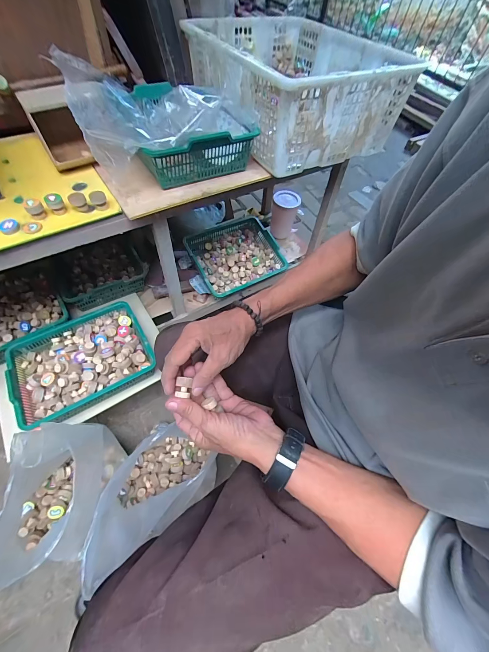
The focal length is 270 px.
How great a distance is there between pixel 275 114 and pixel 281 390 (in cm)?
49.6

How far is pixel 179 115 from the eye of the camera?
541 millimetres

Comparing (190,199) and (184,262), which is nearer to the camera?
(190,199)

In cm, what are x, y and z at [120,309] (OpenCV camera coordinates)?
(-33.6, -4.4, 73.2)

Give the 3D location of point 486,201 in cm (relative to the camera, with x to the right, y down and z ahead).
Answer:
(16.6, -8.6, 18.7)

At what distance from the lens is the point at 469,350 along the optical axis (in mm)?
191

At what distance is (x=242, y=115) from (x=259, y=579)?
731 mm

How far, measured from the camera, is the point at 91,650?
0.24 meters

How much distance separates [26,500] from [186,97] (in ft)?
3.05

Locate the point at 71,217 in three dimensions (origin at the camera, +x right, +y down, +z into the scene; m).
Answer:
(-0.308, -0.193, 0.483)

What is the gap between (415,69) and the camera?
52.5 centimetres

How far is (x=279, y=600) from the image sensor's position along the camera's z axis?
10.65 inches

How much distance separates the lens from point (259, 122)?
20.92 inches

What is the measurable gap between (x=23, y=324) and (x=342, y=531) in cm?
80.2

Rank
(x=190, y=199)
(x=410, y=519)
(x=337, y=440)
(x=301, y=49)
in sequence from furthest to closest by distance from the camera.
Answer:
(x=301, y=49)
(x=190, y=199)
(x=337, y=440)
(x=410, y=519)

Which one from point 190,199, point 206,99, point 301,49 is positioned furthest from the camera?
point 301,49

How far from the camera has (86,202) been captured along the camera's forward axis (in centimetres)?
48.2

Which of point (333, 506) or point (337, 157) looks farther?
point (337, 157)

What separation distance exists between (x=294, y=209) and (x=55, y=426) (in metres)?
0.93

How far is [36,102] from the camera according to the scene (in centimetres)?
57.9

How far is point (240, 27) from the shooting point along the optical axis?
0.71 m

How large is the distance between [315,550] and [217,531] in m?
0.11

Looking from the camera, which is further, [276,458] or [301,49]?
[301,49]
